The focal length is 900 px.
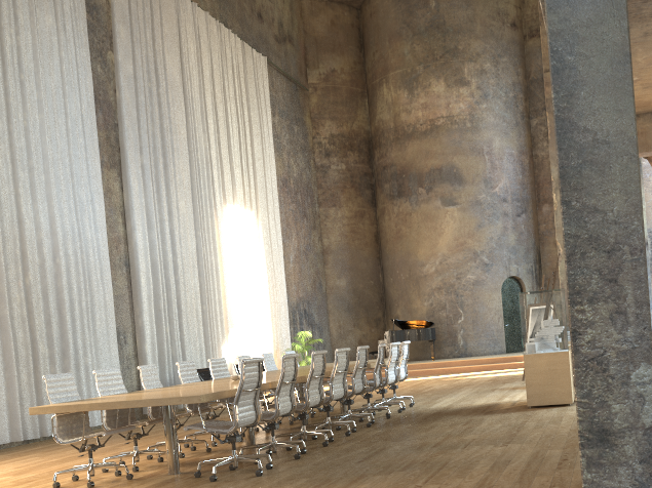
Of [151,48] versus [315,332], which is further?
[315,332]

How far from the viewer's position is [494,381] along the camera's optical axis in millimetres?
18302

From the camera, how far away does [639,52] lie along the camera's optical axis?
9.61 meters

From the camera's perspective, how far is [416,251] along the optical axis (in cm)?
2708

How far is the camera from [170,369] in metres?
17.3

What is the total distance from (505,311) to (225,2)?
11496mm

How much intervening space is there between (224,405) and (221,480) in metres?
2.91

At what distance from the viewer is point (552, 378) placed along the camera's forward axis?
37.9 feet

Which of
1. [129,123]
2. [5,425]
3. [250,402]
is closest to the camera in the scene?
[250,402]

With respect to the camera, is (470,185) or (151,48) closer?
(151,48)

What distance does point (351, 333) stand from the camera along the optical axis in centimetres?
2791

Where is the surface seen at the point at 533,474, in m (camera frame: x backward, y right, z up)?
(-6.39, 1.52, -1.68)

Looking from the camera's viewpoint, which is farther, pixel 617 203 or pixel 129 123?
pixel 129 123

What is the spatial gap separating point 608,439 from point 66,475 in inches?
236

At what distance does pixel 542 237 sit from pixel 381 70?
278 inches

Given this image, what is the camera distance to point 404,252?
2743cm

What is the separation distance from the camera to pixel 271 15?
26053 millimetres

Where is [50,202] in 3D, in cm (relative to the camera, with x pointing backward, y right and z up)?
(-1442, -420, 60)

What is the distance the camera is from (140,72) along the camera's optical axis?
58.5 ft

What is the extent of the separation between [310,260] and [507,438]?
60.0 ft

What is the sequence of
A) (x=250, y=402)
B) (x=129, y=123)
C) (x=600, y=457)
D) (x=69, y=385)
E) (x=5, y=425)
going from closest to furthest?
(x=600, y=457), (x=250, y=402), (x=69, y=385), (x=5, y=425), (x=129, y=123)

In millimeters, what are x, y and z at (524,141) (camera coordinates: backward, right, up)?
(-27596, 5998, 3062)

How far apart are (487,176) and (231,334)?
33.6ft
